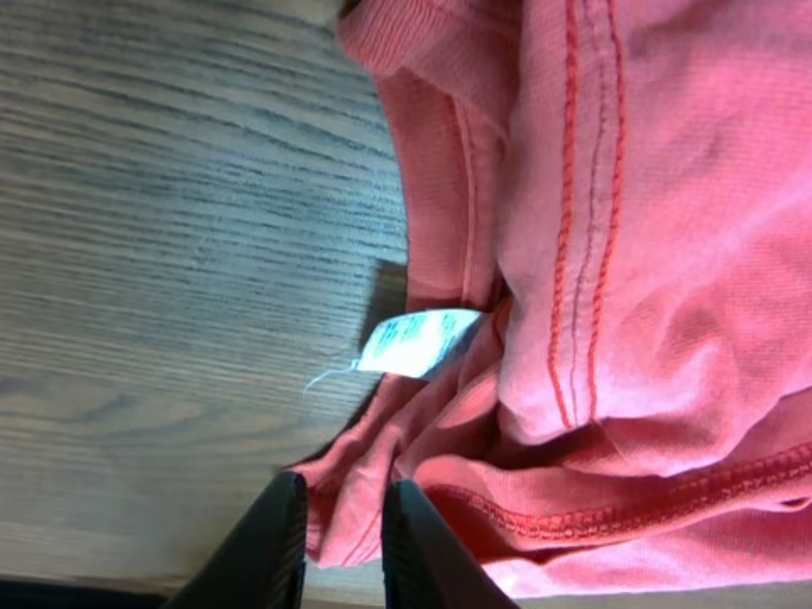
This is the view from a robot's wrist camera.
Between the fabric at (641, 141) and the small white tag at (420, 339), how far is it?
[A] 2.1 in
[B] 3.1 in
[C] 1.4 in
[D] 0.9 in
[B]
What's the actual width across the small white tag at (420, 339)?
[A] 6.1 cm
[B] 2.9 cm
[B]
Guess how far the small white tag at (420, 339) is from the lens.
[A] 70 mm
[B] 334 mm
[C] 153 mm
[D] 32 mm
[C]
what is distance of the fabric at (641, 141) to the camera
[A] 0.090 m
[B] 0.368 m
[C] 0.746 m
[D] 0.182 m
[A]
